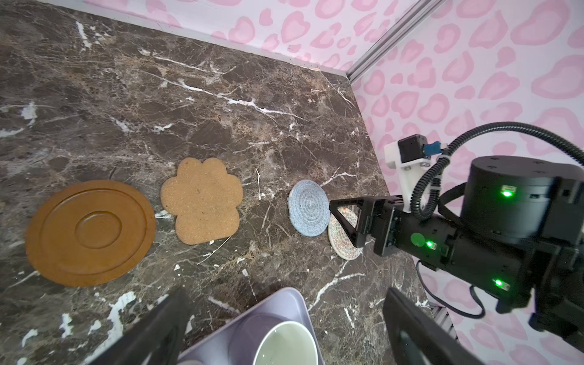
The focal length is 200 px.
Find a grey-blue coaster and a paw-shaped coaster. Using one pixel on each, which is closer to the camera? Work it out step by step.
Grey-blue coaster: at (307, 198), depth ≈ 41.1 cm
Paw-shaped coaster: at (201, 195), depth ≈ 30.5 cm
Comparison: 30.5 < 41.1
Closer: paw-shaped coaster
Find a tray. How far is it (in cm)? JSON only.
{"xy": [284, 304], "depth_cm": 32.8}
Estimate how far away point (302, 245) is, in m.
0.38
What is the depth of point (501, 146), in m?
0.46
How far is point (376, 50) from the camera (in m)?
0.61
